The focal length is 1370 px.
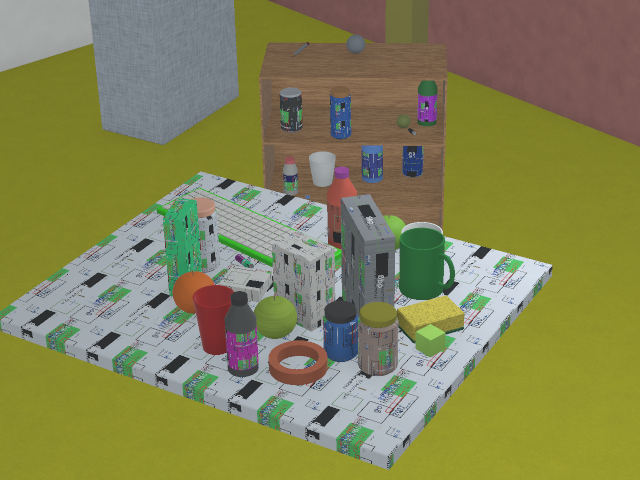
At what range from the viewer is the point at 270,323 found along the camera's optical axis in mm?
2529

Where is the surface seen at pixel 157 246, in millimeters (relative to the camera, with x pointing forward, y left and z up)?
(2883, 341, -14)

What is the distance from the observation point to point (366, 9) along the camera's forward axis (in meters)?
5.861

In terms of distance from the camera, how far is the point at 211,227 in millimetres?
2738

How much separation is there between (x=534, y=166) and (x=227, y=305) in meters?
2.579

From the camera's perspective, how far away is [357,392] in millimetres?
2424

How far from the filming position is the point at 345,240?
8.511ft

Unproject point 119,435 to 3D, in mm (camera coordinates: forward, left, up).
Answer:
(3570, 522, -509)

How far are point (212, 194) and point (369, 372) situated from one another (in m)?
0.751

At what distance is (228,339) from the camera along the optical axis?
2442 millimetres

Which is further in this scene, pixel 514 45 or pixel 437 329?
pixel 514 45

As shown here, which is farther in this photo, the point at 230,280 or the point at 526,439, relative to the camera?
the point at 526,439

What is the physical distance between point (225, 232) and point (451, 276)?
1.729 feet

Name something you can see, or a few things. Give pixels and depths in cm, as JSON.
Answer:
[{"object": "mug", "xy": [423, 264], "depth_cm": 264.1}]

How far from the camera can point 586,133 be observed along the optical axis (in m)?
5.078

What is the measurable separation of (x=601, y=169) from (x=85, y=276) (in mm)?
2533

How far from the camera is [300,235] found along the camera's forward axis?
2.597m

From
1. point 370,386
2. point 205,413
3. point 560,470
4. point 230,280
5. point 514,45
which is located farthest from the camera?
point 514,45
